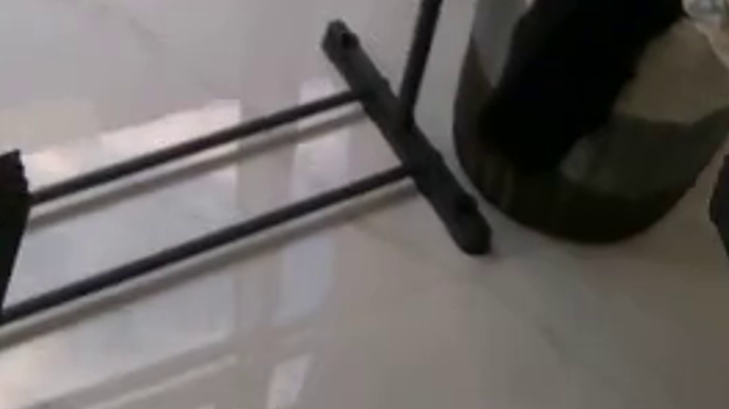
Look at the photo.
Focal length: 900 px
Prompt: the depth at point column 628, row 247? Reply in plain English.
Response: It's 1.21 m away.

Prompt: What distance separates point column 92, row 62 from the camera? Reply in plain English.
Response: I'd say 1.28 m.

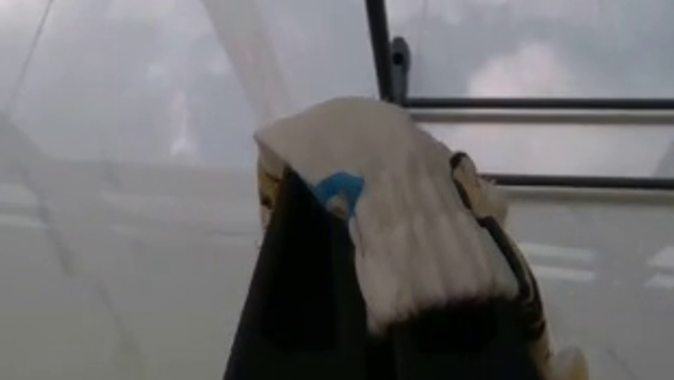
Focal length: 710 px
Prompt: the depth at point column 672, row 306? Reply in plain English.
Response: It's 1.12 m away.

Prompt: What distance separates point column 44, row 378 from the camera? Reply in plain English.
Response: I'd say 1.16 m.

